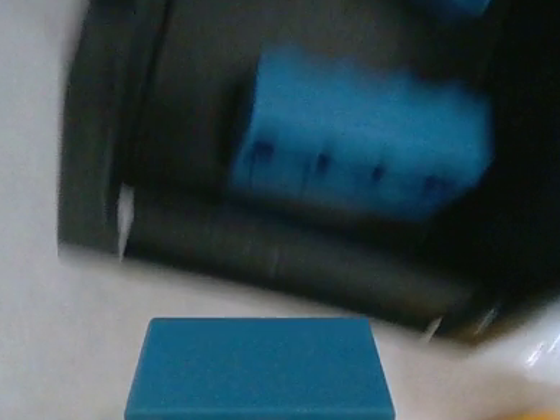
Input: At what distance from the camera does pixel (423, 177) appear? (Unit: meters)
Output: The depth is 0.159 meters.
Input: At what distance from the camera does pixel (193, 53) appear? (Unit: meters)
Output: The depth is 0.165 meters.
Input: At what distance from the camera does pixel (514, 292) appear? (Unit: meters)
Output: The depth is 0.144 meters.
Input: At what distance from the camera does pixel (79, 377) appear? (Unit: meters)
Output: The depth is 0.173 meters.
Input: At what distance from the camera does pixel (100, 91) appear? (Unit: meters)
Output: The depth is 0.094 meters.
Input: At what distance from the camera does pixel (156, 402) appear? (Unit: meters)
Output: The depth is 0.064 meters.
